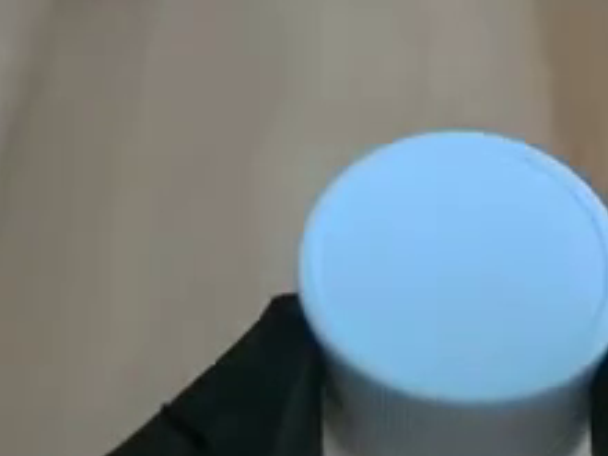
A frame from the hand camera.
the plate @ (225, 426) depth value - plate not found
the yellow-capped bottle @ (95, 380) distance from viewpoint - no yellow-capped bottle visible
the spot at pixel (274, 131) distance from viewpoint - 24 centimetres
